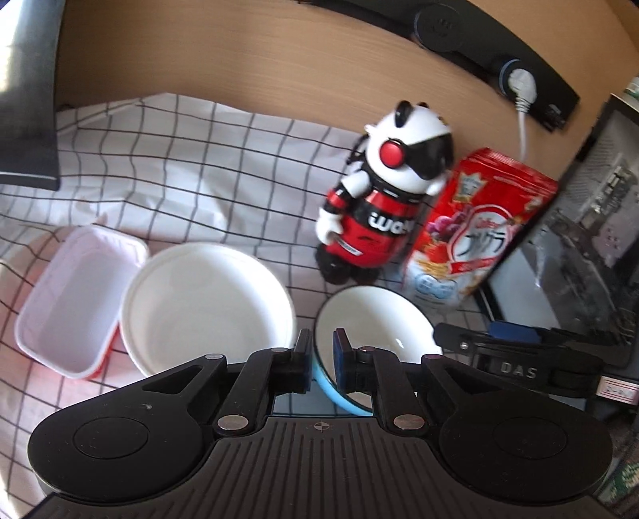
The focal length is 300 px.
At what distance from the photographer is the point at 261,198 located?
36.8 cm

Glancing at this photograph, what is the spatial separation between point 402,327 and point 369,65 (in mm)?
303

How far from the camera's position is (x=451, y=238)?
0.32 metres

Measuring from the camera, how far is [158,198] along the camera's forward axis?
32.9cm

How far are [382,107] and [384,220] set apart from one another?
0.15m

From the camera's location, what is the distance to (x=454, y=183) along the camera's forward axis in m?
0.27

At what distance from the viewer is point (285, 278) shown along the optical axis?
0.38m

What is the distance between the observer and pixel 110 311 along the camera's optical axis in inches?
10.37

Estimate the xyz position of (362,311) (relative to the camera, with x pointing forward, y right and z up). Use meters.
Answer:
(0.307, 0.044, -0.050)

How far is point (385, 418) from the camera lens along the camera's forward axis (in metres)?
0.06

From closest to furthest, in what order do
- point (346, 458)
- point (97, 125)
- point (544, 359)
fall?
point (346, 458) < point (544, 359) < point (97, 125)

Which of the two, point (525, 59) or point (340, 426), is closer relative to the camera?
point (340, 426)

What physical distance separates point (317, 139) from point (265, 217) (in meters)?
0.12

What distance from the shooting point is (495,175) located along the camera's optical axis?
0.27 metres

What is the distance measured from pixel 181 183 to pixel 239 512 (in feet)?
1.17

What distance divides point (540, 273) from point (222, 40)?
0.54 m

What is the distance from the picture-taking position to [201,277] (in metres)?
0.28

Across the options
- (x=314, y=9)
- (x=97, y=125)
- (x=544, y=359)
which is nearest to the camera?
(x=544, y=359)

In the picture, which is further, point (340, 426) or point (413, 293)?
point (413, 293)

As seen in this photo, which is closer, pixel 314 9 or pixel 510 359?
pixel 510 359

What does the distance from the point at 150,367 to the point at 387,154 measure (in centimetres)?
26.6

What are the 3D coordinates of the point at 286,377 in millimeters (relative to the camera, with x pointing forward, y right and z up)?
(97, -12, -39)

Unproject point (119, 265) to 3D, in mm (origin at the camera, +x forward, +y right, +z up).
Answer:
(300, -241, -2)
